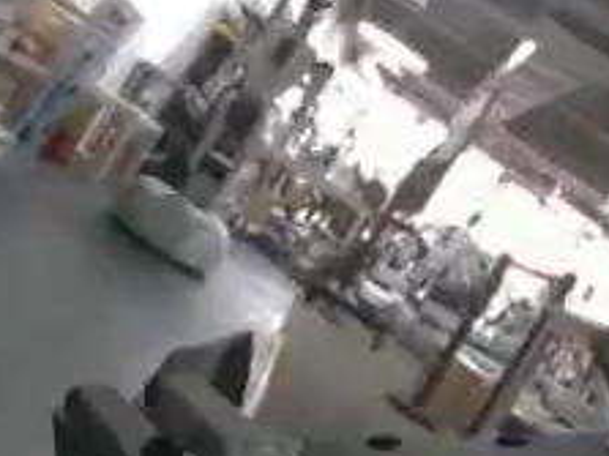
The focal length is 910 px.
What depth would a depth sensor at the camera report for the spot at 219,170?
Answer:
roughly 5.42 m
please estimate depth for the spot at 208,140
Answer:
roughly 5.29 m
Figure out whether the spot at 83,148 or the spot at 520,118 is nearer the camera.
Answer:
the spot at 83,148
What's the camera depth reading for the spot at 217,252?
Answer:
roughly 5.19 m
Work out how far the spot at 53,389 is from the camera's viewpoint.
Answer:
roughly 2.13 m
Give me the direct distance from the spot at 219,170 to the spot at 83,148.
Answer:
roughly 0.91 m
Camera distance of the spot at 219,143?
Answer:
roughly 5.28 m
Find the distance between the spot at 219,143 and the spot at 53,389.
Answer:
roughly 3.26 m
